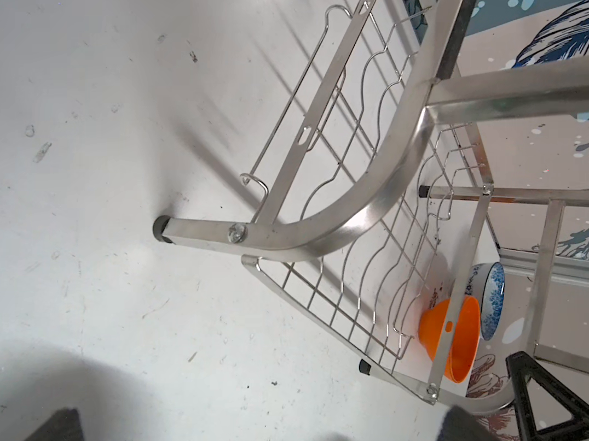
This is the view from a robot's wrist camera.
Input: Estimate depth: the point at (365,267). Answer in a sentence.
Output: The point at (365,267) sits 42.6 cm from the camera.
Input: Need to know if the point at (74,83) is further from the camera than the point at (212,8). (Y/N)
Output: N.
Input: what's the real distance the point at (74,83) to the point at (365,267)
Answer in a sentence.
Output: The segment joining the point at (74,83) and the point at (365,267) has a length of 33.2 cm.
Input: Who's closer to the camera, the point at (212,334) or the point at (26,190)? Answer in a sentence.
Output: Of the point at (212,334) and the point at (26,190), the lower depth value goes to the point at (26,190).
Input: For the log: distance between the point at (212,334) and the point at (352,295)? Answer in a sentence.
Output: The distance of the point at (212,334) from the point at (352,295) is about 18.8 cm.
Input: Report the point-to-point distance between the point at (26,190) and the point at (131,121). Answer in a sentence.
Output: As the crow flies, the point at (26,190) to the point at (131,121) is 6.7 cm.
